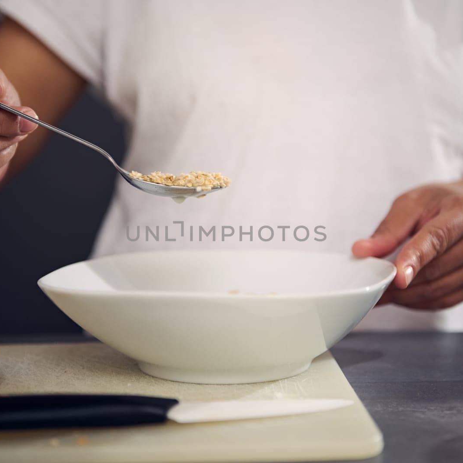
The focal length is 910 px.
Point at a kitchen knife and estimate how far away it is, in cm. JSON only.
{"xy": [115, 411], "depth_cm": 47.2}
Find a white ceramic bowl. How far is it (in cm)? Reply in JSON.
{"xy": [214, 317], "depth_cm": 50.5}
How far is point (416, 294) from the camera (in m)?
0.713
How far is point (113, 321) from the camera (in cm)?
52.4
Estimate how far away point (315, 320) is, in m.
0.522
